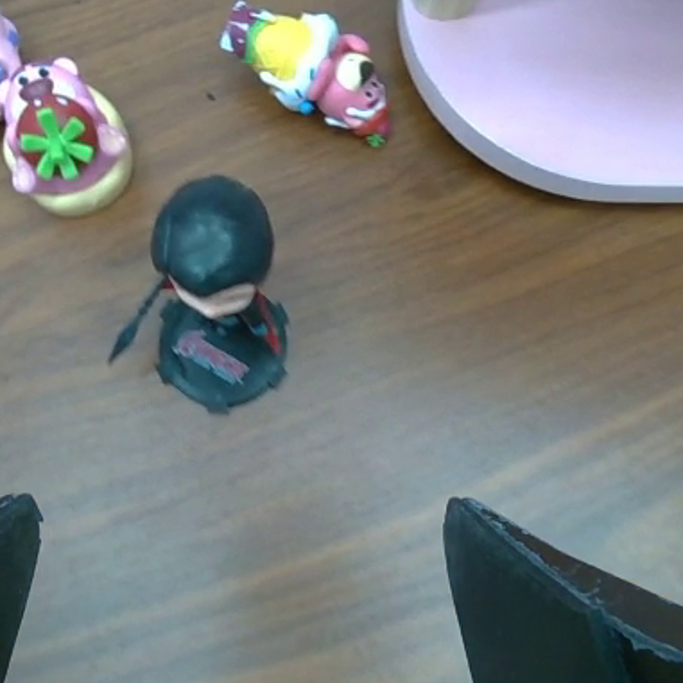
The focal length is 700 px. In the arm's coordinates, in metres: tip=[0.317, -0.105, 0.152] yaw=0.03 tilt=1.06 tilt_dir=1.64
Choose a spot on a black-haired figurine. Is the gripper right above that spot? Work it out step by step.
Black-haired figurine: pixel (214, 239)
Going straight down, the gripper lands at: (276, 531)
Gap right in the picture ≈ -0.014 m
Gap up in the picture ≈ 0.083 m
Picture right, in the arm's axes = (cos(yaw), sin(yaw)) = (cos(0.03), sin(0.03)) = (1.000, 0.030)
Picture up, in the arm's axes = (-sin(yaw), cos(yaw)) = (-0.030, 1.000)
Move = gap right × picture right + gap up × picture up = -0.014 × (1.000, 0.030) + 0.083 × (-0.030, 1.000) = (-0.016, 0.083) m
Goal = tip + move = (0.317, -0.105) + (-0.016, 0.083) = (0.301, -0.022) m
Distance to move = √((-0.016)² + 0.083²) = 0.085 m
Lined up (within 0.02 m)? 0.085 ≥ 0.02, so no
